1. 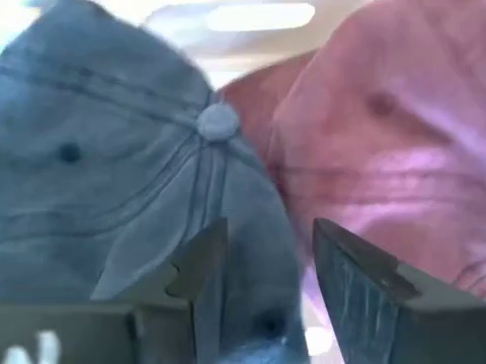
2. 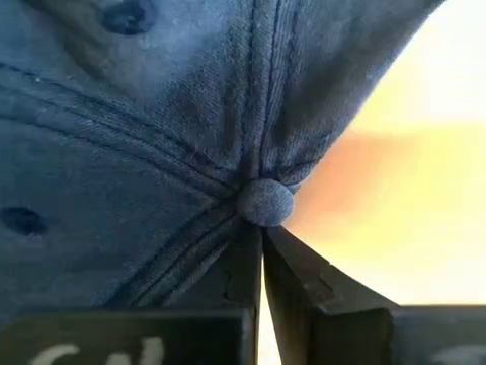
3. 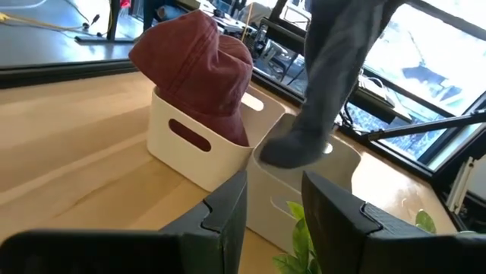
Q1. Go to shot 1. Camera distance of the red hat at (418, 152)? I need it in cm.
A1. The range from the camera to the red hat at (418, 152) is 11.3 centimeters.

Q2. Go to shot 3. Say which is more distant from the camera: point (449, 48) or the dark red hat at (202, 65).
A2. Between point (449, 48) and the dark red hat at (202, 65), the one lying at greater depth is point (449, 48).

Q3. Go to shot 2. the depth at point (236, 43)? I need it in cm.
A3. The depth of point (236, 43) is 9.3 centimeters.

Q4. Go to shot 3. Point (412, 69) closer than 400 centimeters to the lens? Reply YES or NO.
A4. YES.

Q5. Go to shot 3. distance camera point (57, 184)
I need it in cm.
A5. The distance between the lens and point (57, 184) is 22.7 centimeters.

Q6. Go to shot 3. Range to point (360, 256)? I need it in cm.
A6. Point (360, 256) appears at a camera distance of 5.2 centimeters.

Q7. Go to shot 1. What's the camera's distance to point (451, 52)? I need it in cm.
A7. The camera is separated from point (451, 52) by 10.1 centimeters.

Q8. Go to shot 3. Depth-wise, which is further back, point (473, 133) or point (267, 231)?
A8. Of the pair point (473, 133) and point (267, 231), the one farther out is point (473, 133).

